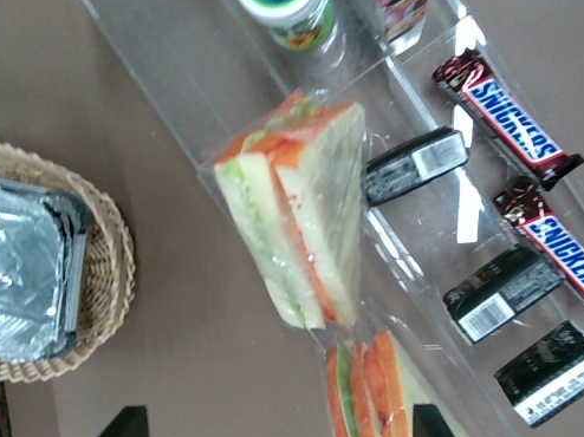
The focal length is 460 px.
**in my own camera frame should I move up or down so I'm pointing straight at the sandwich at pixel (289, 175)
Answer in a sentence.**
Aiming the end effector at the sandwich at pixel (289, 175) requires, in the camera image, a move up.

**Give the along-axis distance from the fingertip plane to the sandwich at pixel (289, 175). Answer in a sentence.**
Ignoring sideways offset, the sandwich at pixel (289, 175) is ahead of the fingertips along the gripper's axis by 0.04 meters.

